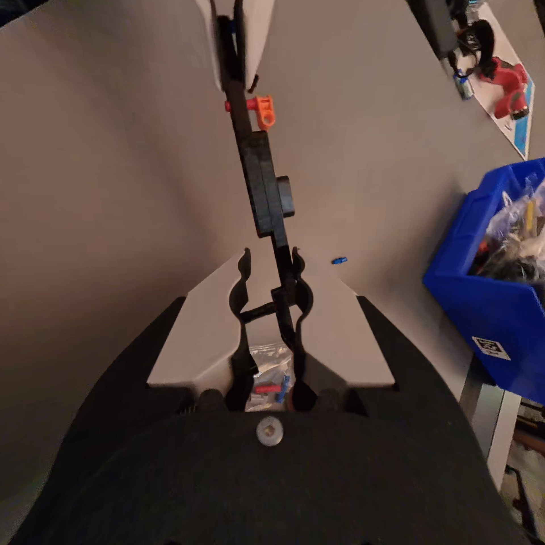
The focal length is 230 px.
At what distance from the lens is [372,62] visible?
280 mm

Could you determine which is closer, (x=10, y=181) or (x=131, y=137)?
(x=10, y=181)

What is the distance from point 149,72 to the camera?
0.561 feet

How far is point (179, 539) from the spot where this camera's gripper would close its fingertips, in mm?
130

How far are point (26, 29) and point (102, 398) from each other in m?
0.228

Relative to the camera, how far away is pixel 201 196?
0.605 feet

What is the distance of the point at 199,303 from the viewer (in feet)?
0.291

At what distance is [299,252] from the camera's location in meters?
0.125

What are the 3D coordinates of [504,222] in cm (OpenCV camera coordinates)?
(29.9, -6.5, 29.5)

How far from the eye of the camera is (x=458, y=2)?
0.367m

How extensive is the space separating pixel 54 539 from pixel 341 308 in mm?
85

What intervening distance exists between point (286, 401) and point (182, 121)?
0.252m

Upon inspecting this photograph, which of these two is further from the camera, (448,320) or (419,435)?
(448,320)

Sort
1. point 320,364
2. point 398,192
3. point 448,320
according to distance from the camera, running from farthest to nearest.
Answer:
1. point 448,320
2. point 398,192
3. point 320,364

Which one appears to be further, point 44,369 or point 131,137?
point 131,137

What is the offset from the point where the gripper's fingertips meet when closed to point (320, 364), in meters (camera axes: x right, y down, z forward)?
(0.014, 0.042, -0.085)

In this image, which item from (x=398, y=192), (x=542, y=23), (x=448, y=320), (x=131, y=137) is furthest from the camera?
(x=542, y=23)

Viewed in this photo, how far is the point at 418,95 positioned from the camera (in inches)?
12.58

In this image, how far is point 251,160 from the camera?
0.118 metres

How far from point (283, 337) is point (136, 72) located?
8.53 inches

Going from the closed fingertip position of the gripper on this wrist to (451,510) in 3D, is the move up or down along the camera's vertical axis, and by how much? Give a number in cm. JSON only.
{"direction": "down", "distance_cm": 5.6}

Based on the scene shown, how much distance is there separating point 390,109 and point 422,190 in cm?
11.2

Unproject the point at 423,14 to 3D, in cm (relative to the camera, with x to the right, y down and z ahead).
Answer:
(22.0, -37.4, 33.2)

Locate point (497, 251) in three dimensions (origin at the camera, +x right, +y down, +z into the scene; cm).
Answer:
(26.9, -2.5, 27.3)

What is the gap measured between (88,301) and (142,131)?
0.126 metres

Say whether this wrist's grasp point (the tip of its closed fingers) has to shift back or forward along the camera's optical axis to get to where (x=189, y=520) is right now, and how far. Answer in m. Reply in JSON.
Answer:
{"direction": "back", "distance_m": 0.114}

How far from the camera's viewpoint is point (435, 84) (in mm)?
340
